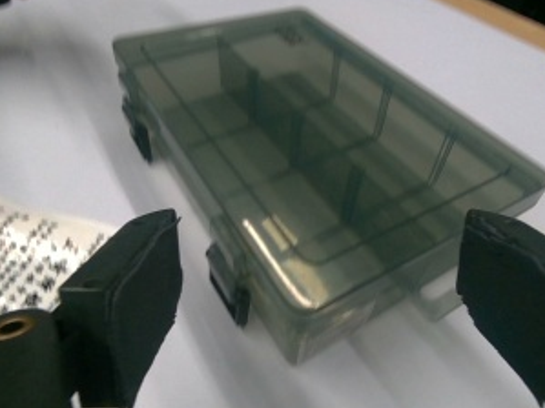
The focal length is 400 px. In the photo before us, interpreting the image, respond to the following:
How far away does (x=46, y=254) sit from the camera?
18.6cm

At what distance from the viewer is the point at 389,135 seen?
0.244m

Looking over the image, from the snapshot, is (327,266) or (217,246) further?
(217,246)

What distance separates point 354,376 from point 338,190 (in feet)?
0.302

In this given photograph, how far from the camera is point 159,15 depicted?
1.210 feet

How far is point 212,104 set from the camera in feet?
0.894

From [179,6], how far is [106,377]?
0.394 meters

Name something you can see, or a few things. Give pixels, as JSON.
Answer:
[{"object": "box", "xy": [327, 124]}]

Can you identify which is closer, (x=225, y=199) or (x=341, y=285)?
(x=341, y=285)

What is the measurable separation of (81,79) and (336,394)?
10.76 inches

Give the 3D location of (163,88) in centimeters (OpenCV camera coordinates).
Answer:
(-5.4, -5.7, 19.7)

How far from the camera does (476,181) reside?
0.197m

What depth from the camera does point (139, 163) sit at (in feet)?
0.769

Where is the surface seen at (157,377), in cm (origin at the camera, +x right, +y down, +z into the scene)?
(-4.4, 6.7, 15.3)

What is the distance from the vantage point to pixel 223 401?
14.8cm

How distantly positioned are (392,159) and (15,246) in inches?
8.09

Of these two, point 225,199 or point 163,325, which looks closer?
point 163,325

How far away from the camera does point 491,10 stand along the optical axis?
44.9 centimetres
